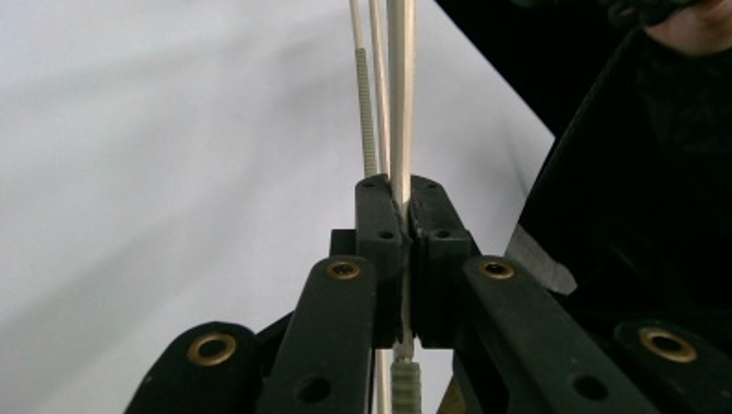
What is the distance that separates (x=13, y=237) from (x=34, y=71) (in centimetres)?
8.7

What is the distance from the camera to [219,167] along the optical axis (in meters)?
0.230

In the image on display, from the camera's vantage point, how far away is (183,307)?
186 millimetres

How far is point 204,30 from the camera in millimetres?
269

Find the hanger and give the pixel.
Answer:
(398, 80)

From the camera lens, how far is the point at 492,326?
0.064 m

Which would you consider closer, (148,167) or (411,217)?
(411,217)

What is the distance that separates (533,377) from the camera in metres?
0.052

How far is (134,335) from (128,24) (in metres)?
0.181

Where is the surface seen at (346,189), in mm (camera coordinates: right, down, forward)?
(-13, -12, 283)

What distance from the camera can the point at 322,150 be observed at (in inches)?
11.24

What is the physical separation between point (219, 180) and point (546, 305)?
0.199 meters

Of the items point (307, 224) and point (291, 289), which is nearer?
point (291, 289)

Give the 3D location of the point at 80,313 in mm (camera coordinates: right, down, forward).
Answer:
(-116, 43, 162)

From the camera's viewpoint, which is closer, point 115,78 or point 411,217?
point 411,217

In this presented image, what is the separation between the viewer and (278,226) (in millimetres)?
236

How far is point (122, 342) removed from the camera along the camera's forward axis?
0.166 meters

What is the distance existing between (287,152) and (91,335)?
149mm
